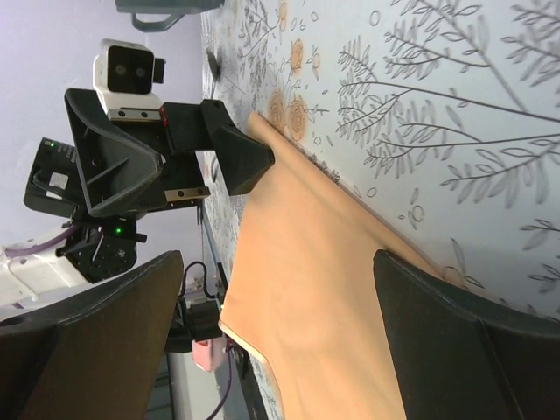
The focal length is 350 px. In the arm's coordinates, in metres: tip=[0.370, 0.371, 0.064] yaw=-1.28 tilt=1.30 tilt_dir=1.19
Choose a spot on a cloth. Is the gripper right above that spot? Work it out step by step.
Cloth: at (302, 310)
Where the gripper would land: (366, 247)
Gap right in the image ≈ -0.080 m
Gap up in the image ≈ -0.074 m
Image right, in the arm's axes = (cos(yaw), sin(yaw)) = (cos(-1.28), sin(-1.28)) = (0.287, -0.958)
Image up, in the arm's axes = (-sin(yaw), cos(yaw)) = (0.958, 0.287)
Move = gap right × image right + gap up × image up = -0.080 × (0.287, -0.958) + (-0.074) × (0.958, 0.287) = (-0.094, 0.055) m
Target = tip + move = (0.370, 0.371) + (-0.094, 0.055) = (0.276, 0.426) m
Length of the move = √((-0.094)² + 0.055²) = 0.109 m
Lined up (within 0.02 m)? 0.109 ≥ 0.02, so no
